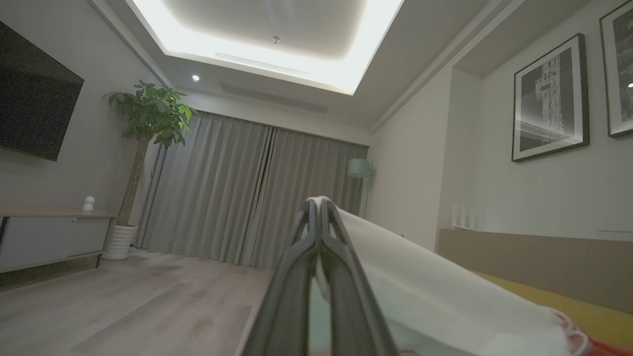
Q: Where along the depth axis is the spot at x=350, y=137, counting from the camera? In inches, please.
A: approx. 143.5 inches
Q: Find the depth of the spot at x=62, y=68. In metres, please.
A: approx. 1.661 metres
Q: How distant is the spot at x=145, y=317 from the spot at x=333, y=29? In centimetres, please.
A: approx. 266.4 centimetres
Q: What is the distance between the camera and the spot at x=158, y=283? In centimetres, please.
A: approx. 202.9 centimetres
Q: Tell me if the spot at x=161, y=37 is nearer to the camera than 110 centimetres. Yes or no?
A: no
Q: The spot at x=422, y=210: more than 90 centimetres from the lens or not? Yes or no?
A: yes
